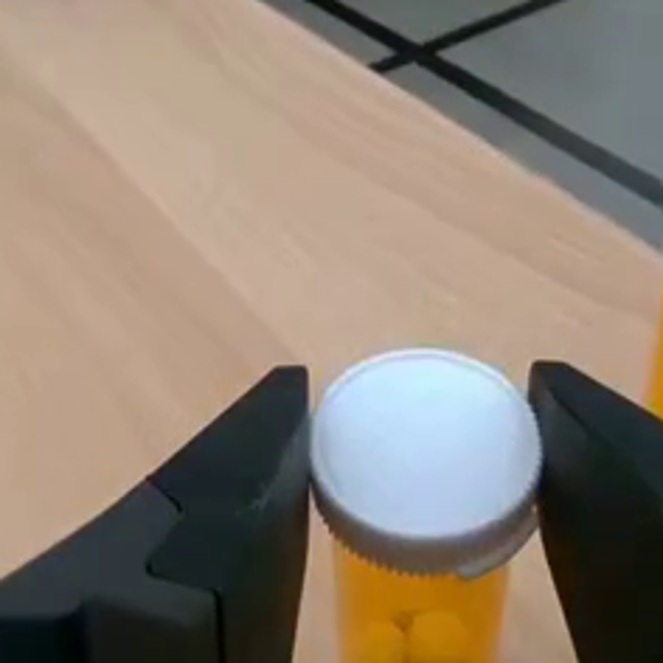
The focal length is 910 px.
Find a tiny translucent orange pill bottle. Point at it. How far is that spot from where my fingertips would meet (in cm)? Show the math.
Where the fingertips would meet: pixel (415, 397), depth ≈ 10.9 cm
Tiny translucent orange pill bottle: pixel (425, 436), depth ≈ 9.9 cm
Forward = object depth - fingertip depth = 9.9 - 10.9 = -1.0 cm
Right of the fingertips ≈ 0.0 cm
Down from the fingertips ≈ 0.3 cm
Total distance = √(forward² + right² + down²) = √((-1.0)² + 0.0² + 0.3²) = 1.0 cm
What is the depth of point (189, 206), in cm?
24.6
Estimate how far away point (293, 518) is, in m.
0.084
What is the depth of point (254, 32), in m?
0.324
